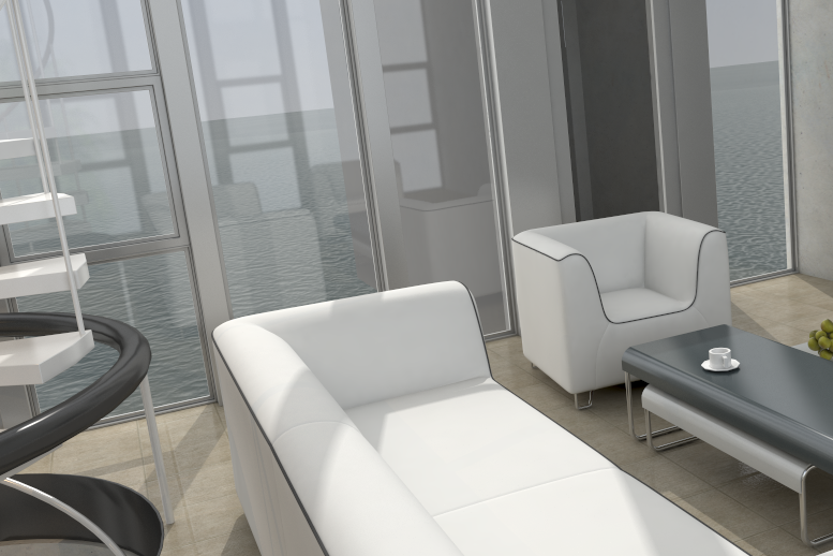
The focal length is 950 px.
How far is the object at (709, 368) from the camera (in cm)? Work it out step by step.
Opposite edges: (700, 365), (739, 364)
Actual span ≈ 13.8 cm
Span in the image = √((739 - 700)² + (365 - 364)²) = 39 px
Depth = focal length · actual span / span in the image = 950 · 13.8 / 39 = 336.2 cm
